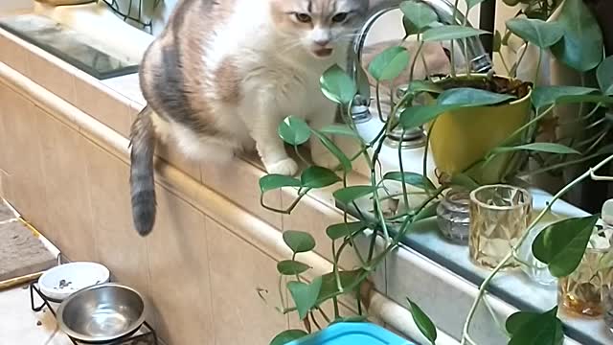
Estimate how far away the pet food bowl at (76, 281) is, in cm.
186.5
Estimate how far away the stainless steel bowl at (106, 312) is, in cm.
174.9
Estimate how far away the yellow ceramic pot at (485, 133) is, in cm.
107.3
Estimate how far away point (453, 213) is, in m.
1.07
